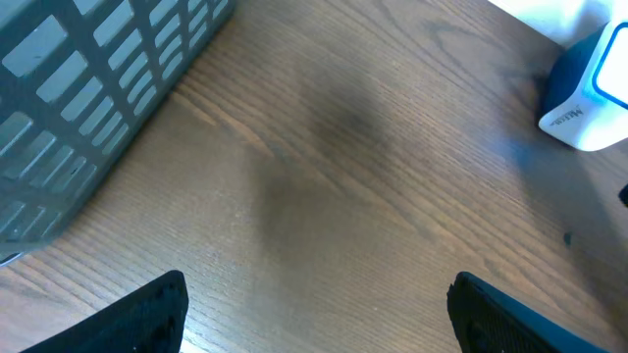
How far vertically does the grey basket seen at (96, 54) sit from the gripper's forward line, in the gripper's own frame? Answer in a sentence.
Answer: According to the wrist camera, the grey basket sits relative to the claw's center line at 0.058 m up.
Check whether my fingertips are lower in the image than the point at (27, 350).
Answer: No.
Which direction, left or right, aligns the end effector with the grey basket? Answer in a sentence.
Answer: Relative to the gripper, the grey basket is on the left.
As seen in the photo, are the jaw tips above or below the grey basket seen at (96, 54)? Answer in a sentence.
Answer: The jaw tips appear below the grey basket seen at (96, 54) in the photo.
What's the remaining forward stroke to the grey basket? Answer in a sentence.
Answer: In the gripper's forward direction, the gap from the tips to the grey basket measures 0.096 m.
